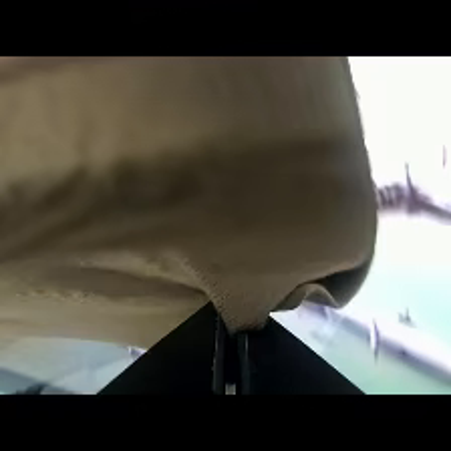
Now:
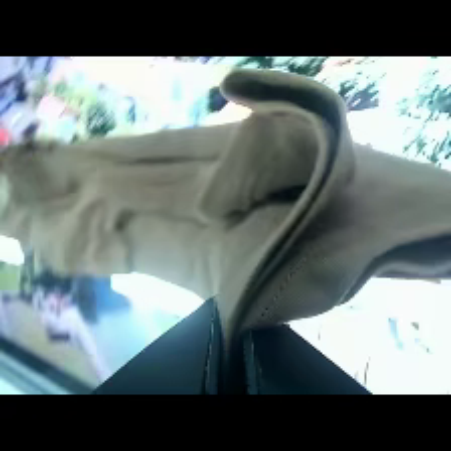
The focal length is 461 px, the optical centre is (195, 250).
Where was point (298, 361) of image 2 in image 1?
on the gripper
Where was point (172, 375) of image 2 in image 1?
on the gripper
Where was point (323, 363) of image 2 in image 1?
on the gripper
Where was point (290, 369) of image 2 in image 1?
on the gripper
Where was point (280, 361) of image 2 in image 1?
on the gripper
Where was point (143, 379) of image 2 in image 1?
on the gripper
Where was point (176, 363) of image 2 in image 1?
on the gripper
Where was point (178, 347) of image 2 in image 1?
on the gripper
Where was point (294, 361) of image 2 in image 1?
on the gripper
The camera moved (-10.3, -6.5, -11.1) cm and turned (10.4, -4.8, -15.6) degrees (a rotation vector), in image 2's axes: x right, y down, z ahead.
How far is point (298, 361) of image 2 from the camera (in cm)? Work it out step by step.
Same point in image 1: it moves with the camera, so can't triangulate
Depth ≈ 12.0 cm
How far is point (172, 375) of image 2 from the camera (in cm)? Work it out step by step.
Same point in image 1: it moves with the camera, so can't triangulate
Depth ≈ 11.0 cm
